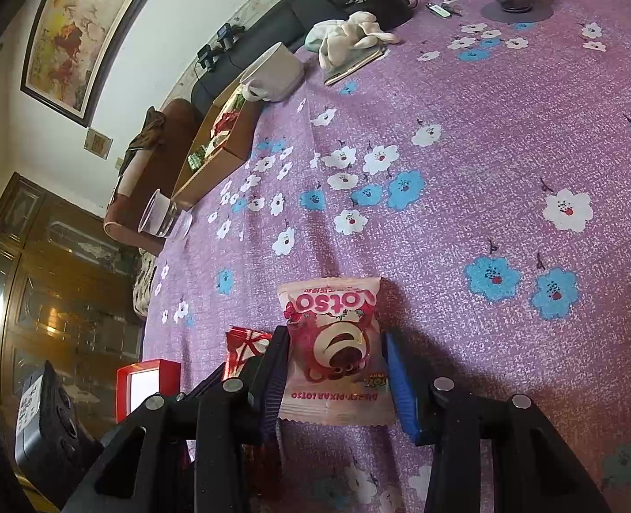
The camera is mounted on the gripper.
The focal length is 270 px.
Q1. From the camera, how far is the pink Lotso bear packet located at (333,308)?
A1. 11.7 cm

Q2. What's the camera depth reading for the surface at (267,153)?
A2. 28.5 cm

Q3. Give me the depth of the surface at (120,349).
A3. 227.1 cm

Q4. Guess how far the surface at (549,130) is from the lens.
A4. 9.3 cm

